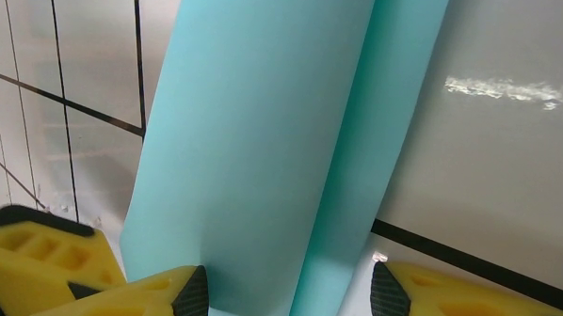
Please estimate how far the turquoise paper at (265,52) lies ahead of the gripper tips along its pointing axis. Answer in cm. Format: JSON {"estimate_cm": 0.6}
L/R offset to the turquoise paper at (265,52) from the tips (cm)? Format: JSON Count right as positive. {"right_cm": -0.5}
